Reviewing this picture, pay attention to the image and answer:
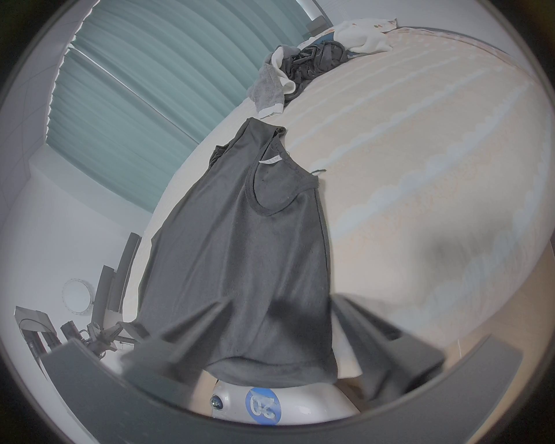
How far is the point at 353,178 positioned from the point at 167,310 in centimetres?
36.8

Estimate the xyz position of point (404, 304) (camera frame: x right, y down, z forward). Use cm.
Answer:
(7.5, 4.8, 6.4)

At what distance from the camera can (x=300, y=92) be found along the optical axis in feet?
1.016

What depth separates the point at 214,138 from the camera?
0.730m

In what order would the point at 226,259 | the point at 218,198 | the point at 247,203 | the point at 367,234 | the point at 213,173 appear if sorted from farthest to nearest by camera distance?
the point at 213,173
the point at 218,198
the point at 247,203
the point at 226,259
the point at 367,234

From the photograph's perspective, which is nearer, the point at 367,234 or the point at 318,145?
the point at 367,234

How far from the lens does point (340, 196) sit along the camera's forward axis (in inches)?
4.83

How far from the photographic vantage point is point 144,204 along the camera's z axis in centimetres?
203.9

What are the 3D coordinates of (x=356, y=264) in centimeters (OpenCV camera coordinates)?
(5.4, 2.9, 9.2)

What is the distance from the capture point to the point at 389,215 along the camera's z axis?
3.57 inches

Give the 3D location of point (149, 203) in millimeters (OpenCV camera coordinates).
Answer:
(-2148, -316, 2046)

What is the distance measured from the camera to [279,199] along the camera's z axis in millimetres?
163

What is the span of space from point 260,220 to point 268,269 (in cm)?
5.8

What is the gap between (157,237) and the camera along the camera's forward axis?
0.444 m

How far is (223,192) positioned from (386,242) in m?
0.265

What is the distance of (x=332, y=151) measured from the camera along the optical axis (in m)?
0.154

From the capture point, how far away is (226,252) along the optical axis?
17.3 centimetres

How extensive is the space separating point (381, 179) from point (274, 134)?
20.2 cm

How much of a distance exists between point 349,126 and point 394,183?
10.7 centimetres

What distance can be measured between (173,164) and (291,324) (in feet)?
7.365

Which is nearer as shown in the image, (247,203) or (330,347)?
(330,347)

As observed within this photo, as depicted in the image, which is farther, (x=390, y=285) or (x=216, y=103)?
(x=216, y=103)

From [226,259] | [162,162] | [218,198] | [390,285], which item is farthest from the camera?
[162,162]
